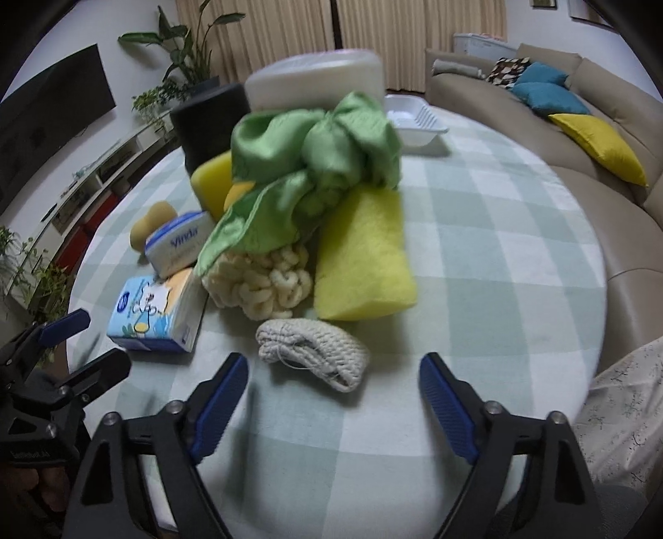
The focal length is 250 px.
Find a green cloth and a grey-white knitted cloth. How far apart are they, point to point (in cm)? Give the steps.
Green cloth: pixel (315, 161), depth ≈ 10.7 cm
Grey-white knitted cloth: pixel (315, 352), depth ≈ 10.9 cm
Difference across the image ≈ 8.7 cm
Depth difference = 10.9 − 10.7 = 0.2 cm
Straight-line distance = √(difference across the image² + depth difference²) = √(8.7² + 0.2²) = 8.7 cm
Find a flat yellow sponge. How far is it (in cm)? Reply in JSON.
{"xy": [362, 265], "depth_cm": 10.8}
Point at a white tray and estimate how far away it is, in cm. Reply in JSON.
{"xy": [414, 120], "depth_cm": 32.2}
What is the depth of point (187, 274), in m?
0.144
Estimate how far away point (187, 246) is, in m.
0.145
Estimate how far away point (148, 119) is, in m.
1.333
